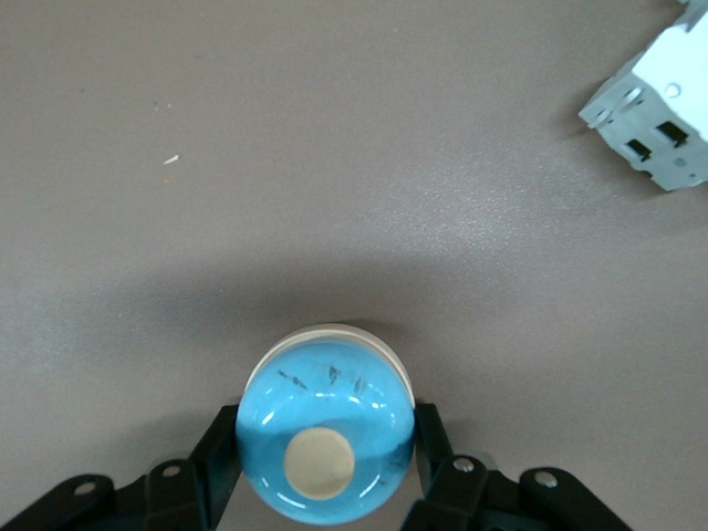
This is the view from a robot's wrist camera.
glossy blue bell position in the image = (325, 444)
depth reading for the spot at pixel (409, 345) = 15.8 centimetres
